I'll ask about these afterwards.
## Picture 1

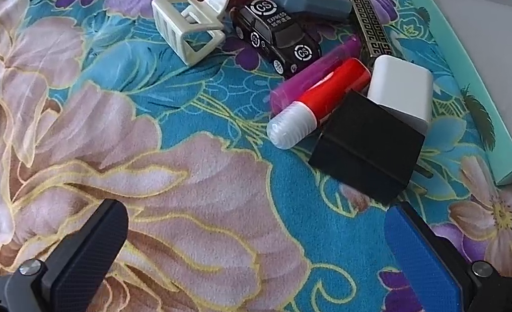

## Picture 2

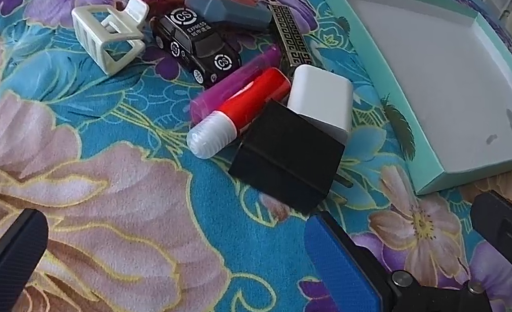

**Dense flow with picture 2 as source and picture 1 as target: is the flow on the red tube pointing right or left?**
Right

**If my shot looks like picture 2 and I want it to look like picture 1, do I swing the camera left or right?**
Left

